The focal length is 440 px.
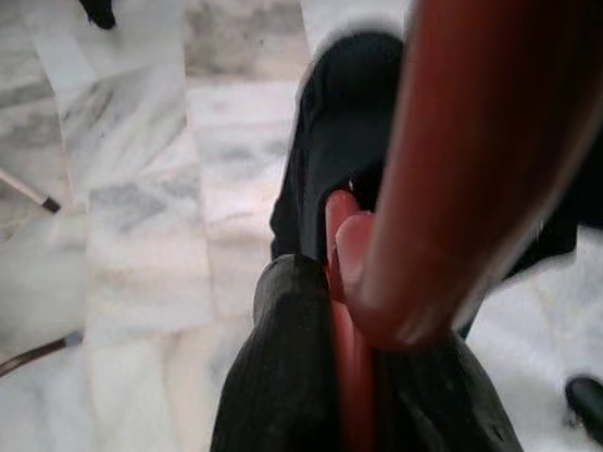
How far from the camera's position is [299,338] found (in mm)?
65

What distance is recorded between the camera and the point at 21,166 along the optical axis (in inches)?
41.31

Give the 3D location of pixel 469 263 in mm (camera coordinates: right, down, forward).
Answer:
(25, 6, 65)

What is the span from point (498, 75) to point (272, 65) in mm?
1041

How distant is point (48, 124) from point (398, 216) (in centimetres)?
121.6

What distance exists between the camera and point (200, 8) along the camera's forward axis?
113.1 centimetres

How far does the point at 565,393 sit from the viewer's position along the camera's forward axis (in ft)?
2.239

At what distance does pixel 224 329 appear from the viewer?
832mm

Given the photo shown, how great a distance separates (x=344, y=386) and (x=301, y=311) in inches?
0.51

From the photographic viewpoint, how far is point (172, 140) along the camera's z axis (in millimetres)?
999

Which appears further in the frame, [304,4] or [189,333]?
[304,4]

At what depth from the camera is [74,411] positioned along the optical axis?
2.737ft

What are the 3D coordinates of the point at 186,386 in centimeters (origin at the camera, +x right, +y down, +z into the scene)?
(-20.8, 29.0, 81.1)

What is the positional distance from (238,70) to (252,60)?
0.041 m

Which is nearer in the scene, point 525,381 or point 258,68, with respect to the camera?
point 525,381

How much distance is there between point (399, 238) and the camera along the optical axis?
0.224 ft

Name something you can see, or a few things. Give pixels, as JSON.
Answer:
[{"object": "red hanger", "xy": [348, 284]}]
